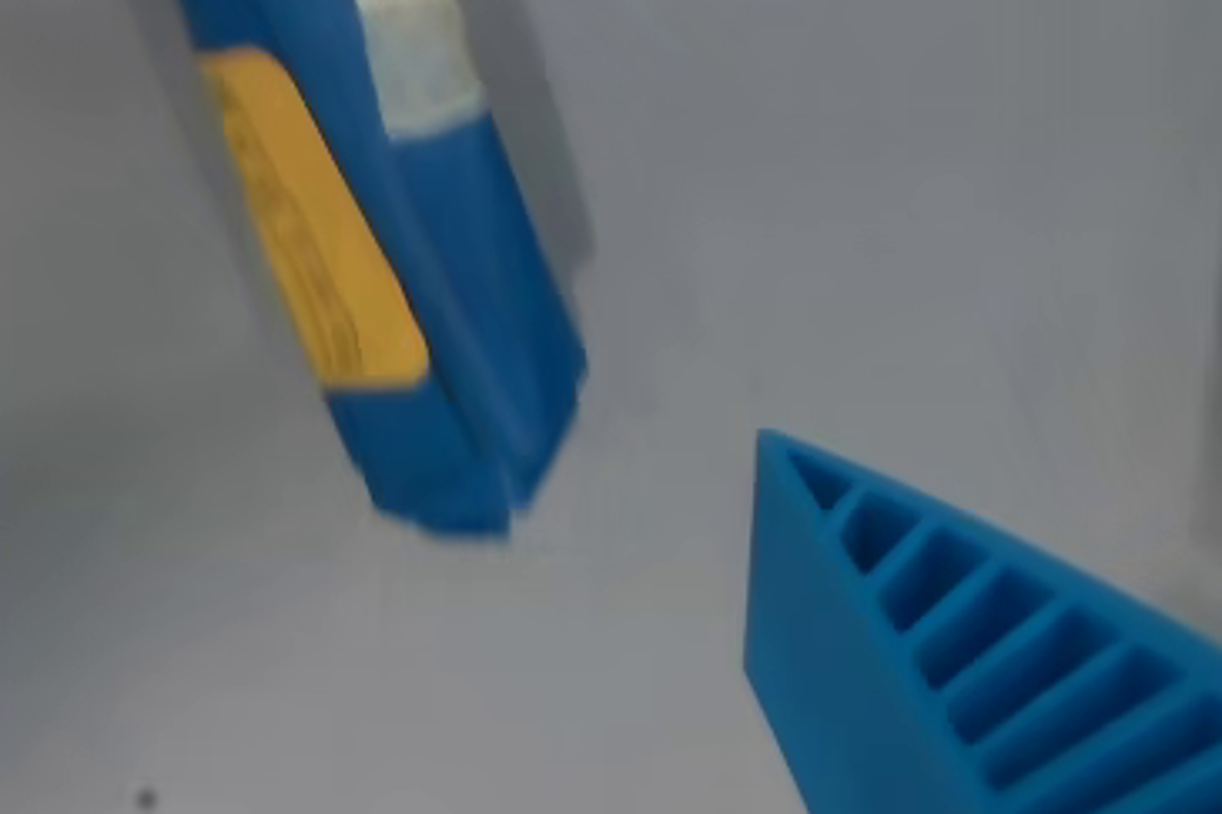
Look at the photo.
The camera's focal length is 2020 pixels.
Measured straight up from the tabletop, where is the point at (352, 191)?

It's 3.0 cm up.

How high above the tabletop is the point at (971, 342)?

It's 0.0 cm up.

